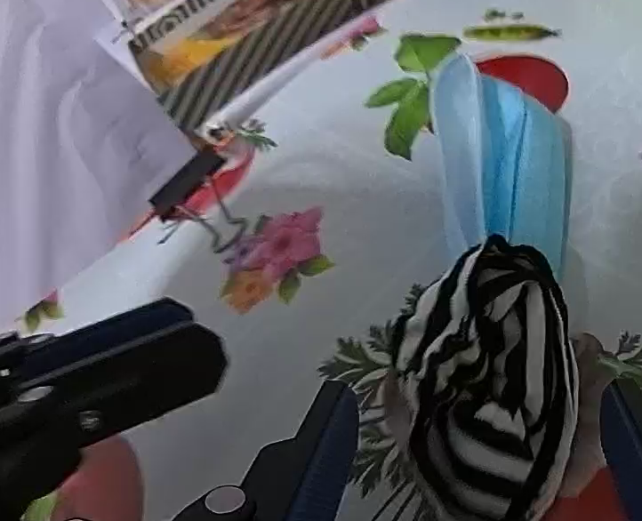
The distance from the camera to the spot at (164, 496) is 0.188 metres.
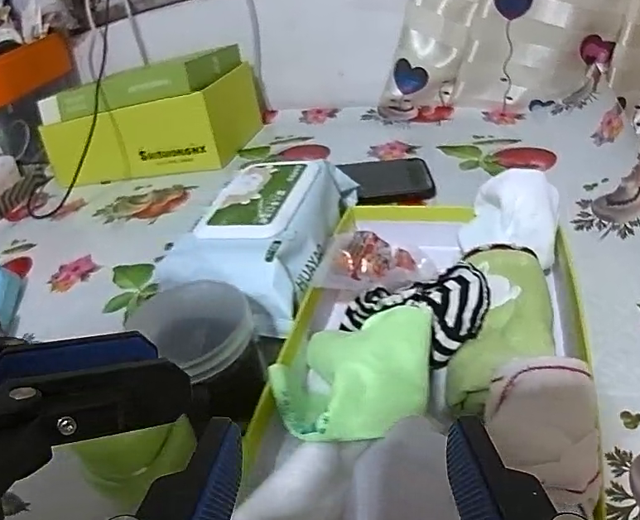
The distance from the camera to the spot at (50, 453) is 0.106 metres.
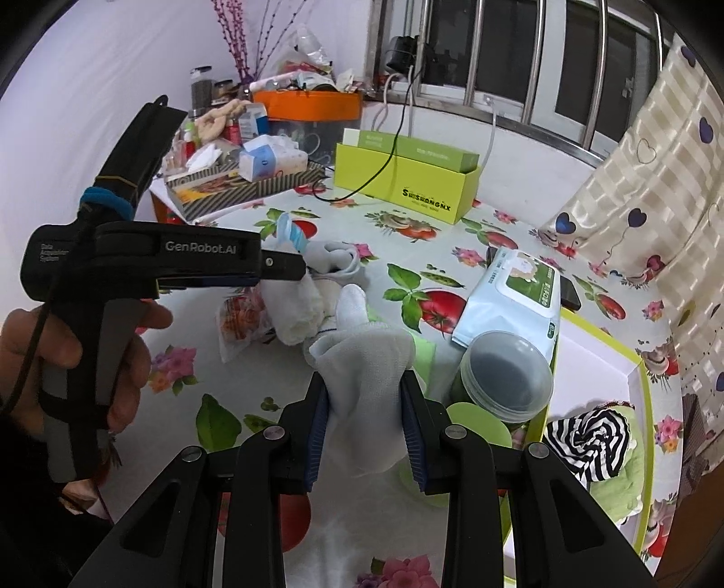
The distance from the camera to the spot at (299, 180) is 0.535 metres.
